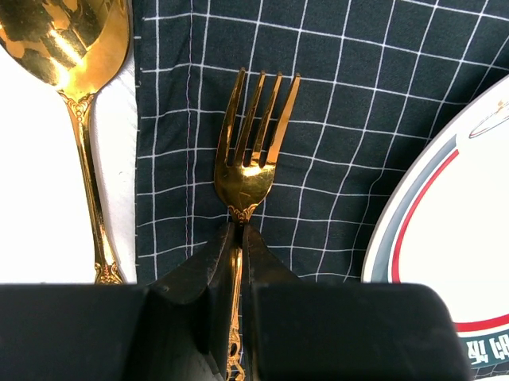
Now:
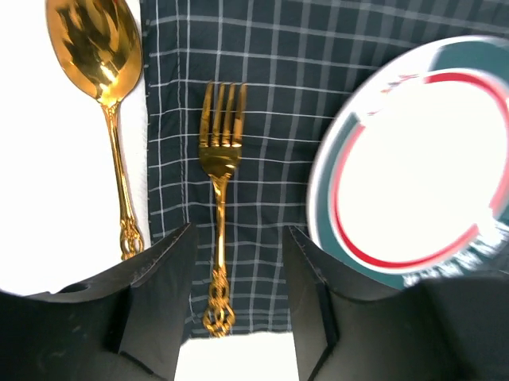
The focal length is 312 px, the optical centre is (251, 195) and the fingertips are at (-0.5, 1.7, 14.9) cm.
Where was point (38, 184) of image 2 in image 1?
out of view
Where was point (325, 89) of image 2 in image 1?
[416, 94]
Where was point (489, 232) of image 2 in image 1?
out of view
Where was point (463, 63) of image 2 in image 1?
out of view
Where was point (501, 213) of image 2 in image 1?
out of view
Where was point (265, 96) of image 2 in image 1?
[321, 99]
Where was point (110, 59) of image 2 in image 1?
[69, 22]
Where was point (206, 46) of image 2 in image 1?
[237, 10]
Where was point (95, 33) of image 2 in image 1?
out of view
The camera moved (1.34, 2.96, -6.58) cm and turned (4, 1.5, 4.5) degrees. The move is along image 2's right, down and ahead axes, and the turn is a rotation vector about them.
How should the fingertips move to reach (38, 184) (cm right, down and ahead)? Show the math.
In image 1: out of view, so can't triangulate
Depth ≈ 18.6 cm
Right of the camera ≈ -12.9 cm
Down from the camera ≈ -0.7 cm
Offset = (right, down, depth) − fingertips = (-12.9, -0.7, 18.6) − (-0.5, 1.7, 14.9) = (-12.4, -2.4, 3.7) cm
Between the fingers? no
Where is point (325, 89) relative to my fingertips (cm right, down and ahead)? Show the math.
In image 1: (416, 94)
Lens distortion: small
Without the rotation = (416, 94) rotated by (-4, -1.5, -4.5) degrees = (395, 107)
Parallax in x = 395 − 325 = 70 px
Pixels from centre = 395 − 251 = 144 px
Depth = (focal length × move right − pixels from centre × move ahead) / parallax = (312 × 1.34 − 144 × (-6.58)) / 70 = (418.08 − (-947.52)) / 70 = 1365.6 / 70 = 19.5 cm
Right of the camera = (x − centre x) × depth / focal length = (325 − 251) × 19.5 / 312 = 4.6 cm
Down from the camera = (y − centre y) × depth / focal length = (89 − 195) × 19.5 / 312 = -6.6 cm
Offset = (right, down, depth) − fingertips = (4.6, -6.6, 19.5) − (-0.5, 1.7, 14.9) = (5.1, -8.3, 4.6) cm
Between the fingers? no
